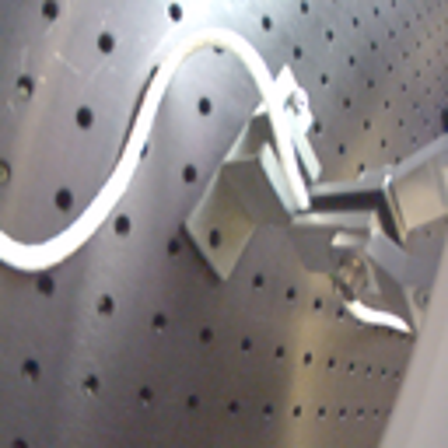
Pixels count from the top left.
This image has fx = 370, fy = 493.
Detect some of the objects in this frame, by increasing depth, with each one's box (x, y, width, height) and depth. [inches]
1. white cable: [0, 28, 308, 245], 4.5 in
2. metal bracket: [186, 66, 136, 214], 6.3 in

